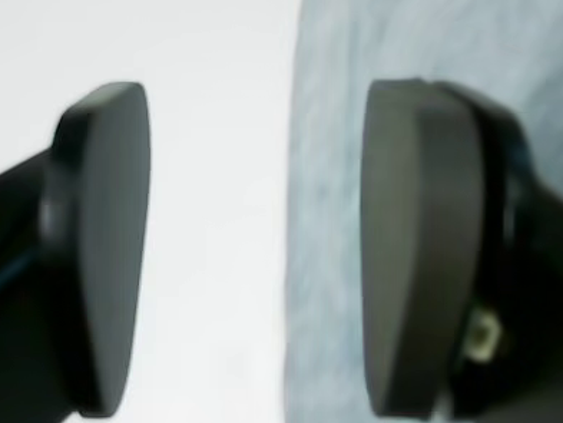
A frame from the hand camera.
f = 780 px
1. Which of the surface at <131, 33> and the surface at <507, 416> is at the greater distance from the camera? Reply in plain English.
It would be the surface at <131, 33>.
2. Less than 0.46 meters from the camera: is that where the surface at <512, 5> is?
Yes
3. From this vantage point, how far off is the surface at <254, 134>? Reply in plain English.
Close to 0.270 meters.
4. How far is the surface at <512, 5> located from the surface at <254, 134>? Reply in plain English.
It comes to 0.096 meters.
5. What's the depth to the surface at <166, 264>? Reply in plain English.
The camera is 0.268 meters from the surface at <166, 264>.
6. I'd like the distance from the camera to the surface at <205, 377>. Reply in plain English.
Somewhere near 0.256 meters.
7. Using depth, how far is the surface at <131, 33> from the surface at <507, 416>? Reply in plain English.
I get 0.232 meters.
